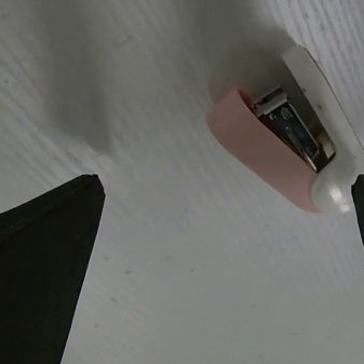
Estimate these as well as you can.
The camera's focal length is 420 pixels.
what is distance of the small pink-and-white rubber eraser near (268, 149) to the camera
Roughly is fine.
144 mm

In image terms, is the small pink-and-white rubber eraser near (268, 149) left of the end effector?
no

